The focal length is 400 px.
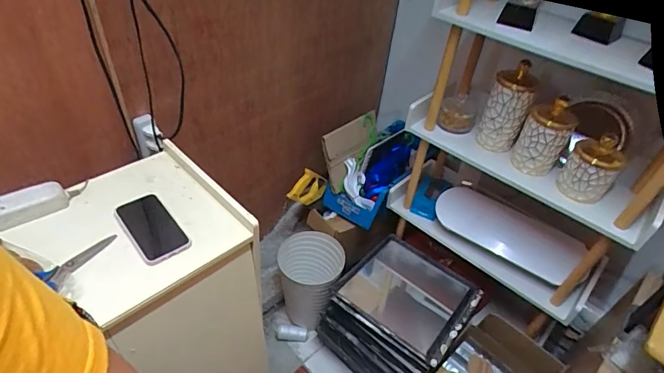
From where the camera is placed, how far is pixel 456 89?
1.34 metres

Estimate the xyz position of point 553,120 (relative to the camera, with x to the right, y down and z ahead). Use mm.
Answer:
(557, -166, 1007)

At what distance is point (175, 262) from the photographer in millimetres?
644

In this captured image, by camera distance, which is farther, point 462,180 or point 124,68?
point 462,180

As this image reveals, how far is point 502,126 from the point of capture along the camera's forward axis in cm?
107.4

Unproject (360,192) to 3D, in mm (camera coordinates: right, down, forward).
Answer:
(105, 23, 1469)

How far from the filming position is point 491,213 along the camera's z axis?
1374 mm

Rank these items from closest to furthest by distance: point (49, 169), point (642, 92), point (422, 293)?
point (49, 169), point (642, 92), point (422, 293)

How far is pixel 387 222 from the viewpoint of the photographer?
4.948 feet

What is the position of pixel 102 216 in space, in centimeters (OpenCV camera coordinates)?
(-40.1, 5.2, 70.0)

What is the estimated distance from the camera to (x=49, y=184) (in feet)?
2.33

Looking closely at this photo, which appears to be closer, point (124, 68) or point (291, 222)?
point (124, 68)

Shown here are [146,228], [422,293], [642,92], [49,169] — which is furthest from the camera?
[422,293]

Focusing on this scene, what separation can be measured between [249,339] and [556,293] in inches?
34.06

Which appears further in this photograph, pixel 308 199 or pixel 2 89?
pixel 308 199

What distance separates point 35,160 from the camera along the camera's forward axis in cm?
84.8

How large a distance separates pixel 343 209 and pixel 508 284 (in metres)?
0.58

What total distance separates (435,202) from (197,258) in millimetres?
938

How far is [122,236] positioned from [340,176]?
0.88 metres

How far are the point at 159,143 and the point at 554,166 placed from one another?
101.4cm

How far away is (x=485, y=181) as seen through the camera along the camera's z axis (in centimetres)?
134.0

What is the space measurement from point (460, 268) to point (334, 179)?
0.56 meters

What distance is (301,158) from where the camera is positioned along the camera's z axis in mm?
1486
